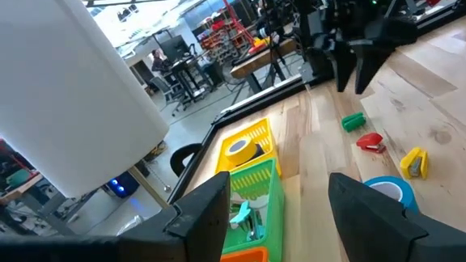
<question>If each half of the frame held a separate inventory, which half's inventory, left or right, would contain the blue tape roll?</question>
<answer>right</answer>
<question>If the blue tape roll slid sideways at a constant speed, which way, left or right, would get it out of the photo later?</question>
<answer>left</answer>
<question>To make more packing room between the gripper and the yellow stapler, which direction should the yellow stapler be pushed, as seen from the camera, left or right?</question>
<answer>right</answer>
